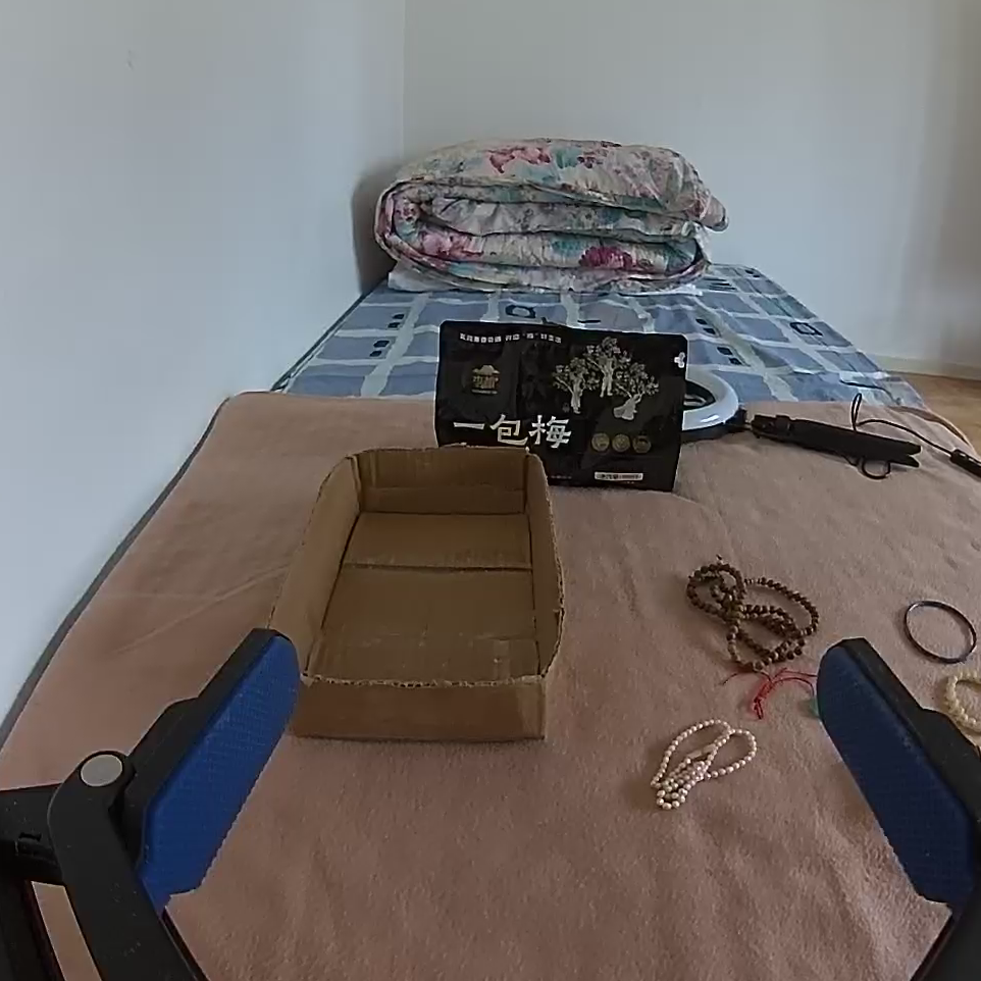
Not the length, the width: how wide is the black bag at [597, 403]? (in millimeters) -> 146mm
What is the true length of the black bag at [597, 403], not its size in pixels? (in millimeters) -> 234mm
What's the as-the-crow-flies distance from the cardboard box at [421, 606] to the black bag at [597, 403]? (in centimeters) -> 25.6cm
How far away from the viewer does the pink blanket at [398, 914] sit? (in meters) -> 0.249m
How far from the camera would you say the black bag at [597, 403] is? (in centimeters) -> 59.2cm
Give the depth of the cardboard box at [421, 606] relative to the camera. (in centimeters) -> 44.8cm
